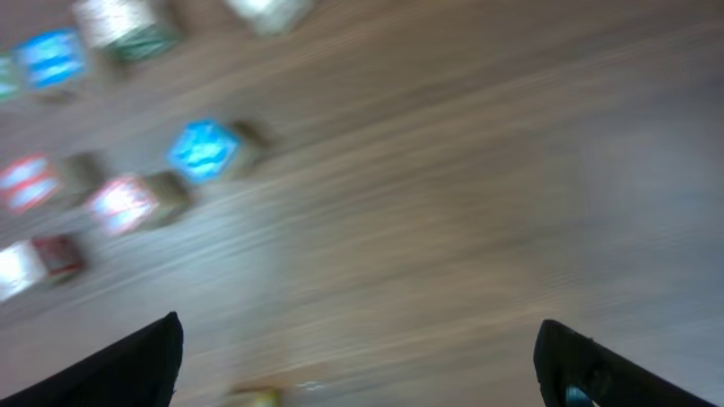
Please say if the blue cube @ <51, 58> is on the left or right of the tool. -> Left
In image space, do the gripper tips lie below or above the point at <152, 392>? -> Above
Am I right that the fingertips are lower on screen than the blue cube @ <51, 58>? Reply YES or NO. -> YES
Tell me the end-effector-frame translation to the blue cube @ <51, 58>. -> Left by 7.9in, up by 2.3in, forward by 7.1in
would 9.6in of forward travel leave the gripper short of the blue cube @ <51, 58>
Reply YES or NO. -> NO
